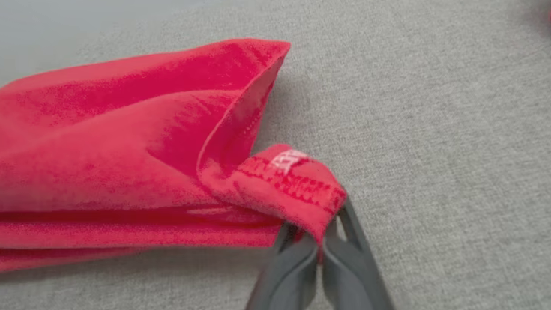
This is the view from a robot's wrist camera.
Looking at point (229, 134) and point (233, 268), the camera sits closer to point (233, 268).
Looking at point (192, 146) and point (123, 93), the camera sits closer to point (192, 146).
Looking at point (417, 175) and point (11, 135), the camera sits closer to point (417, 175).
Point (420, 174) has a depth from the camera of 13.9 cm.
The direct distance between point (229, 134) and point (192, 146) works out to 1.5 cm.
